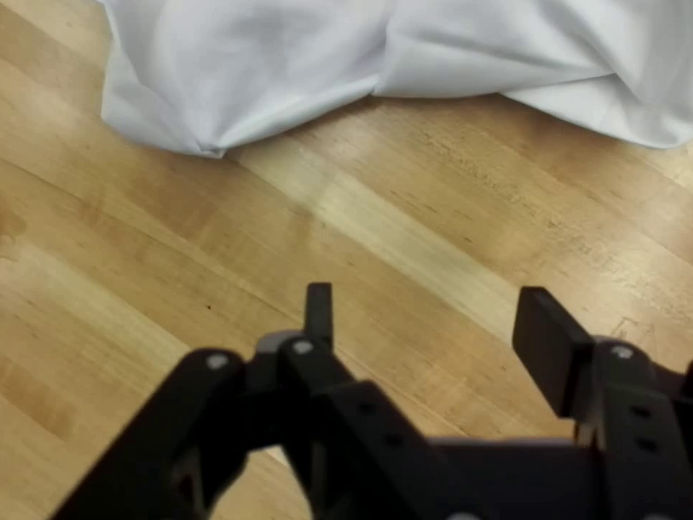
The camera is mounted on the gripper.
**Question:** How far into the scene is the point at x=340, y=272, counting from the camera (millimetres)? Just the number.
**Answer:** 281

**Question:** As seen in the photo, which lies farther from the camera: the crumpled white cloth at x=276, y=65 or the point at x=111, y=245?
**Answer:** point at x=111, y=245

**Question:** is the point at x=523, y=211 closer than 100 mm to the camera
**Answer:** No

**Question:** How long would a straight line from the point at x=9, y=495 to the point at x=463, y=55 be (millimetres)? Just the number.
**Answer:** 384

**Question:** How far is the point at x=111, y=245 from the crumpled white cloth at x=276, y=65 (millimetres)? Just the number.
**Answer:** 143

